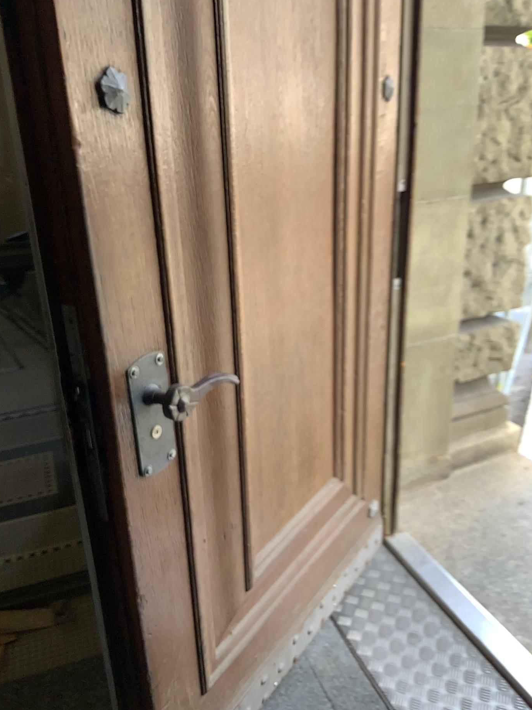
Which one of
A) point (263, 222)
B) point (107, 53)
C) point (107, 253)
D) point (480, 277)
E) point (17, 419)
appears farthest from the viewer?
point (17, 419)

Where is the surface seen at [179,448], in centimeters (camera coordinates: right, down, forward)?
(-15, 17, 110)

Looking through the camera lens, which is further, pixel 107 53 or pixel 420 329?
pixel 420 329

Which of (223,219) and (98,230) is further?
(223,219)

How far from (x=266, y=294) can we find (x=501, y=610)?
1317 millimetres

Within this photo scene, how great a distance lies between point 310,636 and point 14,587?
1.02 meters

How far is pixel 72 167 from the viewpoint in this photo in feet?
2.75

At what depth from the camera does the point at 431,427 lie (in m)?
2.45

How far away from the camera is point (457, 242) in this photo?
2.21 meters

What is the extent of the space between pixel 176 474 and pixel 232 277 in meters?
0.37

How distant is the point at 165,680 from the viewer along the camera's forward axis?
120cm

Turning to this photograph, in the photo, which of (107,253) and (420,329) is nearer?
(107,253)

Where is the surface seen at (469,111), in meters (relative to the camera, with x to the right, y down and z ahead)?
(0.67, -0.80, 2.07)

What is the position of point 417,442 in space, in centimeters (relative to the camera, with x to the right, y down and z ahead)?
(59, 34, 244)

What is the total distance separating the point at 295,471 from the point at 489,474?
1.39 m

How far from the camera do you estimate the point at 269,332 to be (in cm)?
130

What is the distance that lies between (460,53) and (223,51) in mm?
1274

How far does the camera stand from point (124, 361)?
37.4 inches

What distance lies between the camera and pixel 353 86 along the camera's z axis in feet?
4.66

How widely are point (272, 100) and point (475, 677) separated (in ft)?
5.10

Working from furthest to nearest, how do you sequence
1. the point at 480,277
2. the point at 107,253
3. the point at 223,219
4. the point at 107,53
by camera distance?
the point at 480,277 → the point at 223,219 → the point at 107,253 → the point at 107,53

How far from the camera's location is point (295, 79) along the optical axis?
1.23m

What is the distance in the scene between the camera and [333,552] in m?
1.83
